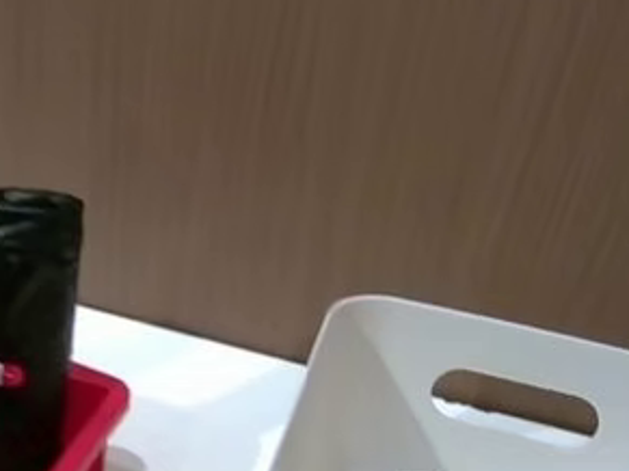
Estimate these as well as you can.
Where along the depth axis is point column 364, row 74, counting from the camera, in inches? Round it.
Point column 364, row 74 sits about 19 inches away.

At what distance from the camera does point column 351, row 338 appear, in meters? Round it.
It's about 0.42 meters away.

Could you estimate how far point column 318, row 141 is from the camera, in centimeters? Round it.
Maybe 51 centimeters.

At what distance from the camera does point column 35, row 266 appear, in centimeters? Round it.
34 centimeters, roughly.

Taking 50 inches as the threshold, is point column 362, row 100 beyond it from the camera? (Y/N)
N

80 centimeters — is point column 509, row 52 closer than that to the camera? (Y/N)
Y

